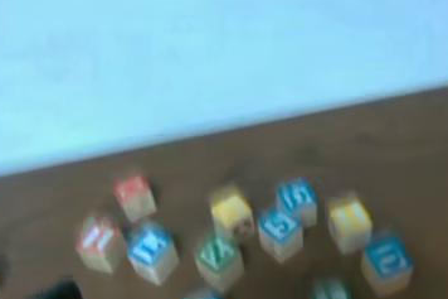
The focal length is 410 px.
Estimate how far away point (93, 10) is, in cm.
40.8
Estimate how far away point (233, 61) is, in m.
0.481
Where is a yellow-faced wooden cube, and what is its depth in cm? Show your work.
Location: (350, 218)
Edges: (341, 198), (358, 249)
Size in the image = √((358 − 341)² + (249 − 198)²) = 54 px
True size ≈ 4.9 cm
Distance = focal length × true size ÷ size in the image = 410 × 4.9 ÷ 54 = 37.2 cm
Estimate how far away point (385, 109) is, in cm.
55.6
